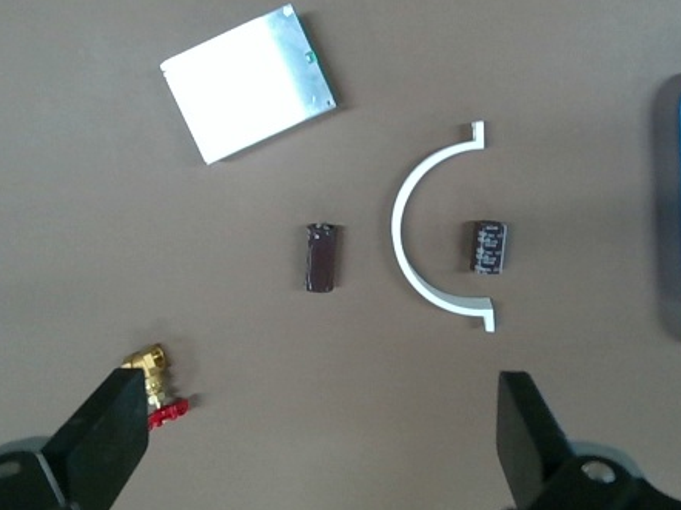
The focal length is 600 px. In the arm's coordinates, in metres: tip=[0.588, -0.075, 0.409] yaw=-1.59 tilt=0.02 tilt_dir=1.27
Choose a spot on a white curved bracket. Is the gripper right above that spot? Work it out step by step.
White curved bracket: at (462, 305)
Spot straight below the gripper: (359, 206)
Gap right in the picture ≈ 0.098 m
Gap up in the picture ≈ -0.094 m
Picture right, in the arm's axes = (cos(yaw), sin(yaw)) = (cos(-1.59), sin(-1.59)) = (-0.019, -1.000)
Picture up, in the arm's axes = (-sin(yaw), cos(yaw)) = (1.000, -0.019)
Move = gap right * picture right + gap up * picture up = 0.098 * (-0.019, -1.000) + (-0.094) * (1.000, -0.019) = (-0.096, -0.096) m
New position = tip + move = (0.588, -0.075) + (-0.096, -0.096) = (0.492, -0.171) m
Length of the move = sqrt((-0.096)^2 + (-0.096)^2) = 0.136 m
Lined up (within 0.02 m)? 0.136 >= 0.02, so no
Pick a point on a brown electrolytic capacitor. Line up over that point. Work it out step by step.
Brown electrolytic capacitor: at (321, 236)
Spot straight below the gripper: (359, 206)
Gap right in the picture ≈ -0.036 m
Gap up in the picture ≈ -0.025 m
Picture right, in the arm's axes = (cos(yaw), sin(yaw)) = (cos(-1.59), sin(-1.59)) = (-0.019, -1.000)
Picture up, in the arm's axes = (-sin(yaw), cos(yaw)) = (1.000, -0.019)
Move = gap right * picture right + gap up * picture up = -0.036 * (-0.019, -1.000) + (-0.025) * (1.000, -0.019) = (-0.024, 0.036) m
New position = tip + move = (0.588, -0.075) + (-0.024, 0.036) = (0.564, -0.039) m
Length of the move = sqrt((-0.024)^2 + 0.036^2) = 0.043 m
Lined up before moving (within 0.02 m)? 0.043 >= 0.02, so no
